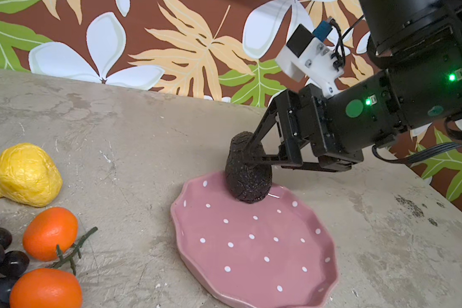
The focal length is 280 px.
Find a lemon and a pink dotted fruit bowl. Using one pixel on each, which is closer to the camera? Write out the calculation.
Lemon: pixel (24, 178), depth ~ 24.7 cm
Pink dotted fruit bowl: pixel (256, 252), depth ~ 31.2 cm
Compare the depths: 24.7 < 31.2
Closer to the camera: lemon
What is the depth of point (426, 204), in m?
0.564
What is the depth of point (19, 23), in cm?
44.9
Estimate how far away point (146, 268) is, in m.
0.266
